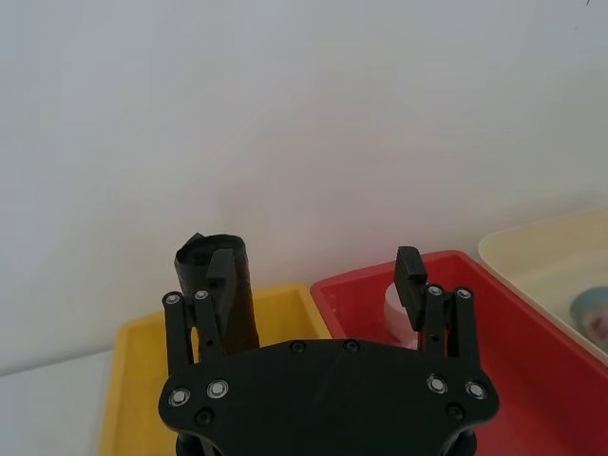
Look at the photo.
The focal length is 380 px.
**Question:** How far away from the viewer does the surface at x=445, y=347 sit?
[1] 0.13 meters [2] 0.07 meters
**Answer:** 1

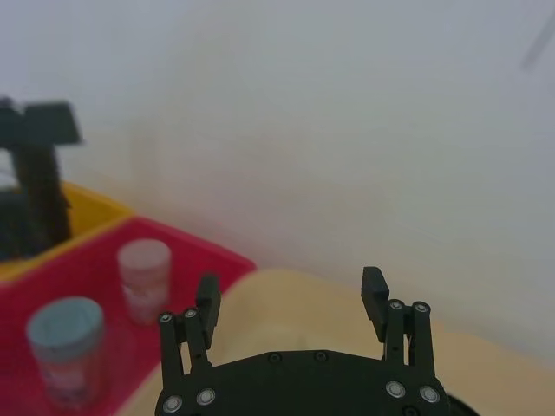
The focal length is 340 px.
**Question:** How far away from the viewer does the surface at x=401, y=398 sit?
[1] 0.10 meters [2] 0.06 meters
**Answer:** 1

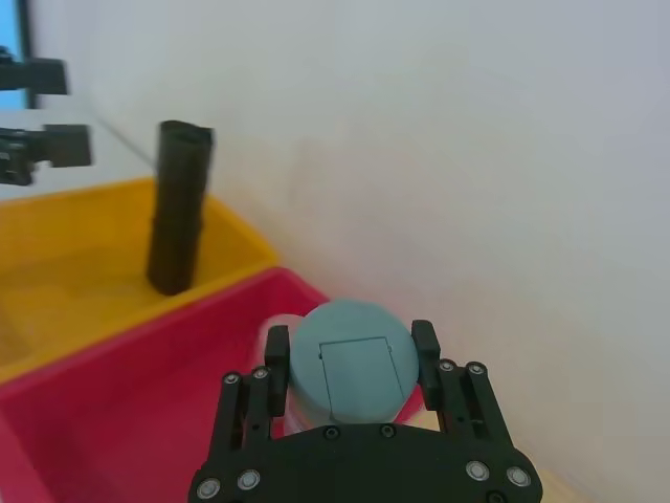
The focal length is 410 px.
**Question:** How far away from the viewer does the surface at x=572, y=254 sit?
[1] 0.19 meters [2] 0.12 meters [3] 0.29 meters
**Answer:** 3

